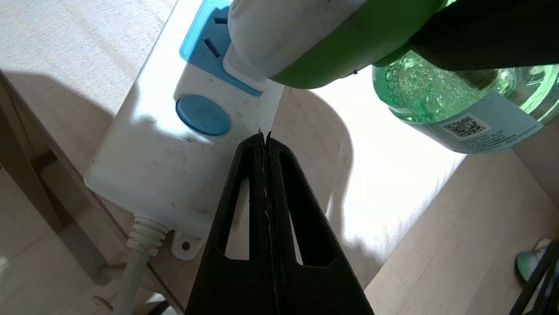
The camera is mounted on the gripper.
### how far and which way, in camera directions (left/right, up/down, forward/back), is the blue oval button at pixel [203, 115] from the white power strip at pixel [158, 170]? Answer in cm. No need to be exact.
right by 1 cm; up by 2 cm; forward by 1 cm

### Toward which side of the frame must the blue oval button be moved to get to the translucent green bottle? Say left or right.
right

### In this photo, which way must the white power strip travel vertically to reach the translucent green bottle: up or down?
up

